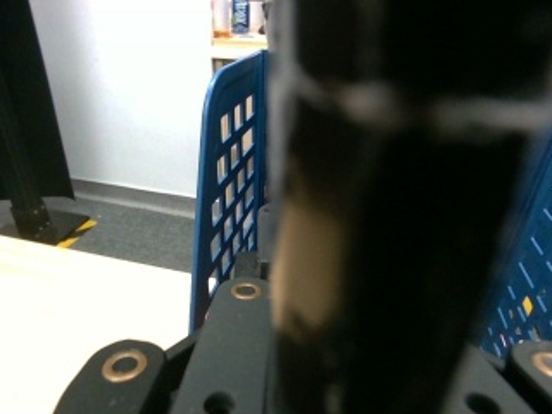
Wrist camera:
How far does the camera sit from the surface at (544, 330)?
A. 0.19 m B. 0.40 m
=> A.
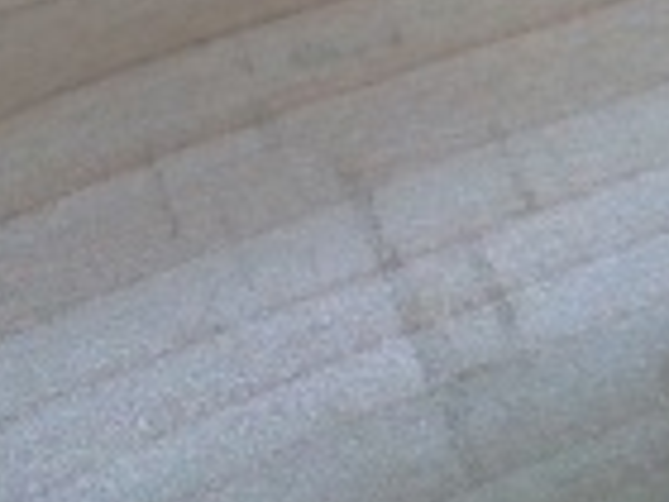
How far does the camera sit from the surface at (88, 274)?
A. 0.10 m B. 0.48 m C. 0.22 m D. 1.06 m
=> A.
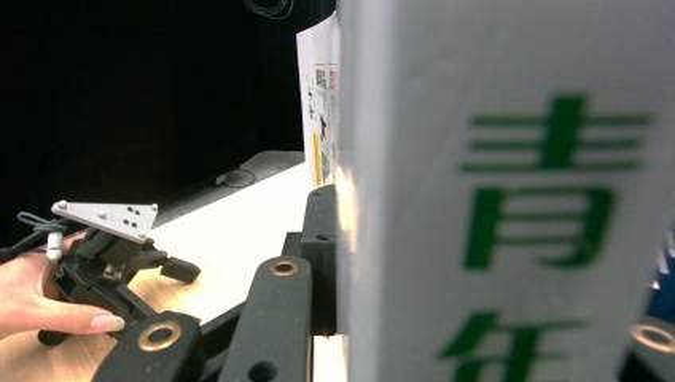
How far does the camera sit from the surface at (77, 152)?
A. 1.15 m B. 1.78 m C. 2.75 m
=> A.
